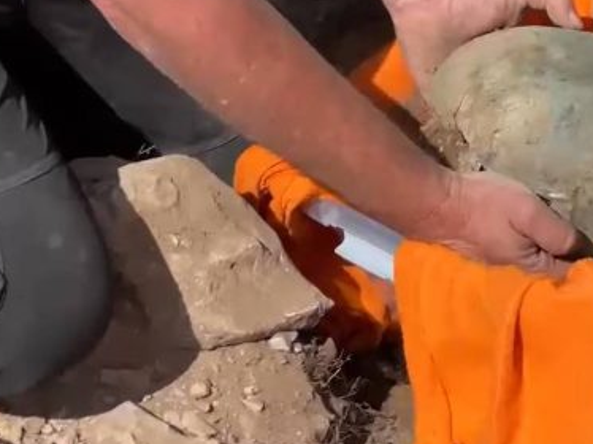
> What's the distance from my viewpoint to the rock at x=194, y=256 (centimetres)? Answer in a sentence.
Along the camera's viewing axis, the rock at x=194, y=256 is 165.1 cm out.
